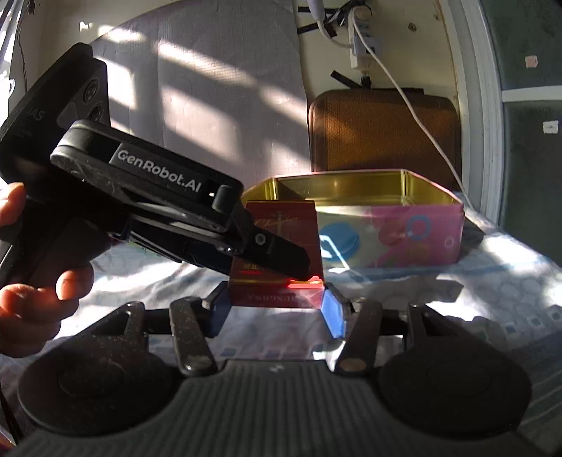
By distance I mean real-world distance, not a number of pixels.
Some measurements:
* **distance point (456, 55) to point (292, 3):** 39.9 centimetres
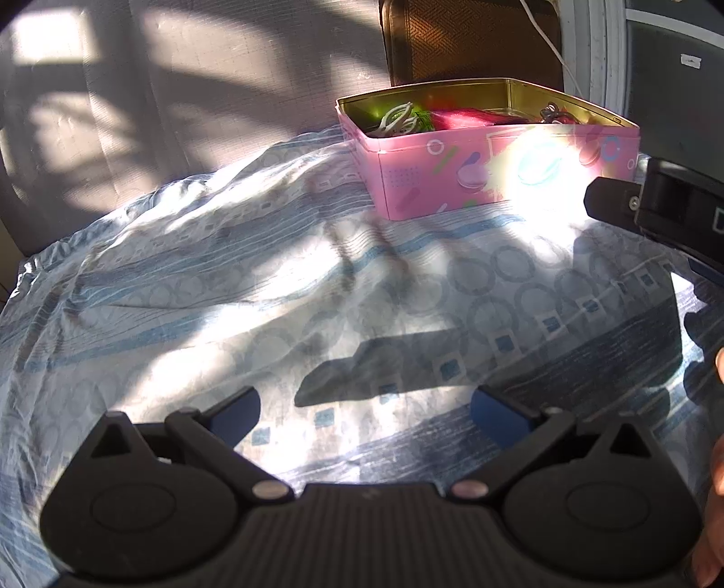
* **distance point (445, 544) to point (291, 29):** 53.9 centimetres
